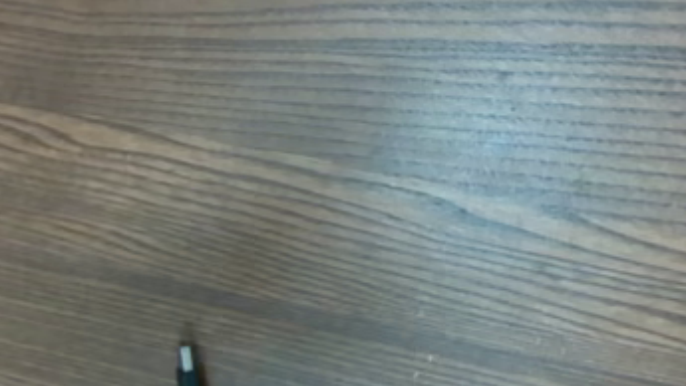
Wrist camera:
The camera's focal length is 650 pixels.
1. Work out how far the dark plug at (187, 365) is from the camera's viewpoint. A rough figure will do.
Around 32 cm.
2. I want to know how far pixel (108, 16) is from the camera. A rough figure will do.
32 cm, roughly.
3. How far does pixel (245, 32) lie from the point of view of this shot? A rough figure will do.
Maybe 32 cm.
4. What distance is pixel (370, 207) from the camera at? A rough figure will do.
The camera is 32 cm from pixel (370, 207).
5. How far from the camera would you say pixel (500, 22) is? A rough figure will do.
Looks like 32 cm.
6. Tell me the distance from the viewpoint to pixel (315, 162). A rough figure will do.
Looks like 32 cm.
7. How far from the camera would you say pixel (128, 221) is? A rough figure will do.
32 cm, roughly.
